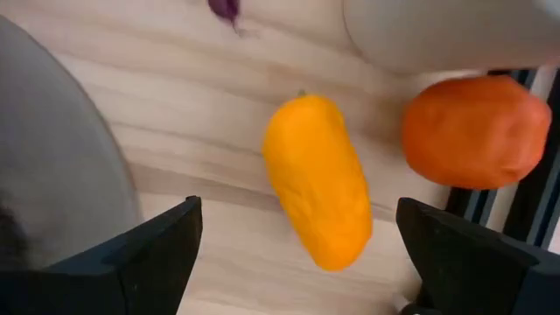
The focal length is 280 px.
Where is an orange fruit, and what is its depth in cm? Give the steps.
Location: (473, 131)
Edges: (476, 76), (476, 189)
Span in the image = 189 - 76 = 113 px
Actual span ≈ 6.5 cm
Distance = focal length * actual span / span in the image = 280 * 6.5 / 113 = 16.1 cm
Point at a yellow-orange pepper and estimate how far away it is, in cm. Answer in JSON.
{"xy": [319, 183], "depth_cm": 15.9}
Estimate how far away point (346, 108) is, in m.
0.209
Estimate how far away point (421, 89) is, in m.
0.212
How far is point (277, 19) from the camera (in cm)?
19.9
